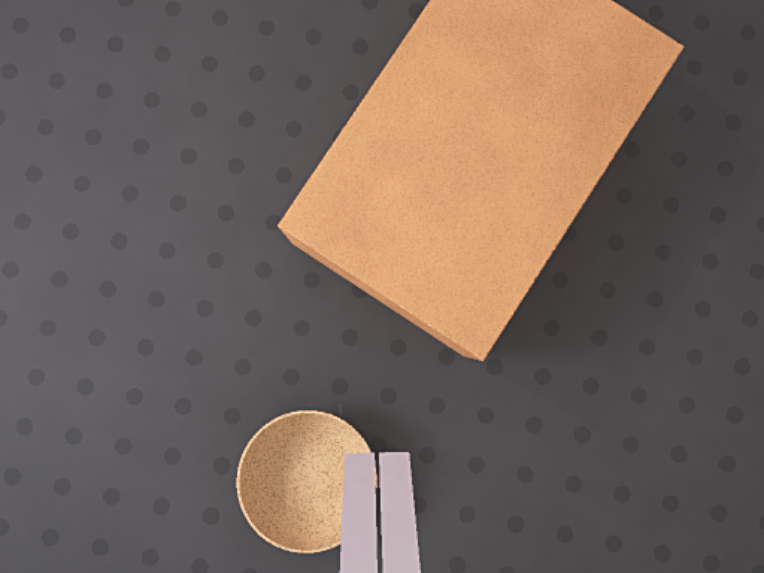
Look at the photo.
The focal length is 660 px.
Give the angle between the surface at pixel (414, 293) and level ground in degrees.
Approx. 0 degrees
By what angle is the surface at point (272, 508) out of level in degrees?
Approx. 46 degrees
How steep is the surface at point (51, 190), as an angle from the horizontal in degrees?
Approx. 0 degrees
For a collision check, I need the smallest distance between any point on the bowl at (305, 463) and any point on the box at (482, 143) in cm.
Approx. 7 centimeters
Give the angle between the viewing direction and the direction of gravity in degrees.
Approx. 4 degrees
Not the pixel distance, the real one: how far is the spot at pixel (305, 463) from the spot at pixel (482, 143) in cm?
Approx. 22 centimeters
